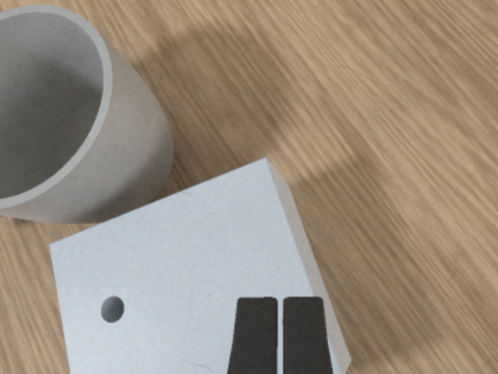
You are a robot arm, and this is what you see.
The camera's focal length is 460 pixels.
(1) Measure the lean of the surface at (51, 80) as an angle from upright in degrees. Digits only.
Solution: 7
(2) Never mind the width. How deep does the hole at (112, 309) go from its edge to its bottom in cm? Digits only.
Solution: 1.4
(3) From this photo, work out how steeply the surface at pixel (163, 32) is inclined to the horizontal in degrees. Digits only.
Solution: 0
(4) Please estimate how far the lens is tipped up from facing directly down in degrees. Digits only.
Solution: 21
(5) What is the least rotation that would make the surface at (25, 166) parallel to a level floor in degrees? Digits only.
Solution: 80
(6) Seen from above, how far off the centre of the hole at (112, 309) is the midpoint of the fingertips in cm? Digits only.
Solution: 7.0
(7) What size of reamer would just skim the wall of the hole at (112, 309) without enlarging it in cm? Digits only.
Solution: 0.9
